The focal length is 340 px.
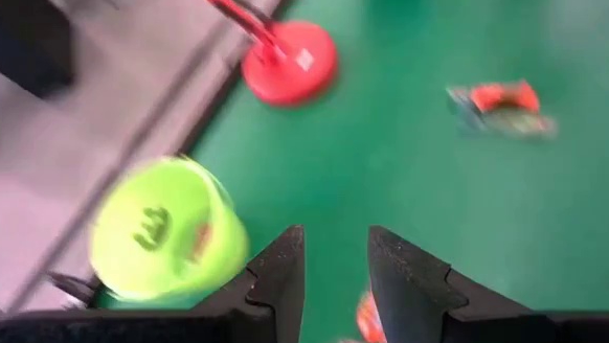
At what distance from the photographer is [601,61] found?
42.2cm

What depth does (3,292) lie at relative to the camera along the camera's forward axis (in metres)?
1.561

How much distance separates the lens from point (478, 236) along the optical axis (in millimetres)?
370

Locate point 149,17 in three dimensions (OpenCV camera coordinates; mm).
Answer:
(-999, -991, 2195)

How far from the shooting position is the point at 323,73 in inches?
19.53

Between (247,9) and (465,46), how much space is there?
1.015 ft

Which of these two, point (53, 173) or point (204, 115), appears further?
point (53, 173)

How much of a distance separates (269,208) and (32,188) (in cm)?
195.8

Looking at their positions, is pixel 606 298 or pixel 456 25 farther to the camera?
pixel 456 25

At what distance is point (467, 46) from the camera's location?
1.582 feet

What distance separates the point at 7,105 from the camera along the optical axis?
218.2cm

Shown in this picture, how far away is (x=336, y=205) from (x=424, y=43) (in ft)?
0.918

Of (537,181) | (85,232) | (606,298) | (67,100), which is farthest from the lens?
(67,100)

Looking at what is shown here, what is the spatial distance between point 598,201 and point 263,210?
0.382m

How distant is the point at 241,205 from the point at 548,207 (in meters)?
0.368

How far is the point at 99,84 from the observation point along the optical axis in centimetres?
203.7

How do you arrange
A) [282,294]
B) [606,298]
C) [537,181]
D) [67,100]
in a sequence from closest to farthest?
1. [282,294]
2. [606,298]
3. [537,181]
4. [67,100]

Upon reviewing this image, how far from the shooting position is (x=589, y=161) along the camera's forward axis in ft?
1.229

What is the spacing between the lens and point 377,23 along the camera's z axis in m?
0.544

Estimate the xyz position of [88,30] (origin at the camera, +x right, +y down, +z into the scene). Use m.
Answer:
(-1.462, -0.952, 2.306)

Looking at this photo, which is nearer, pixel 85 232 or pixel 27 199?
pixel 85 232

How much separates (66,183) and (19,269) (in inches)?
17.76

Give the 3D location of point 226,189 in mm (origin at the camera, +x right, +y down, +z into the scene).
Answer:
(-111, 26, 482)
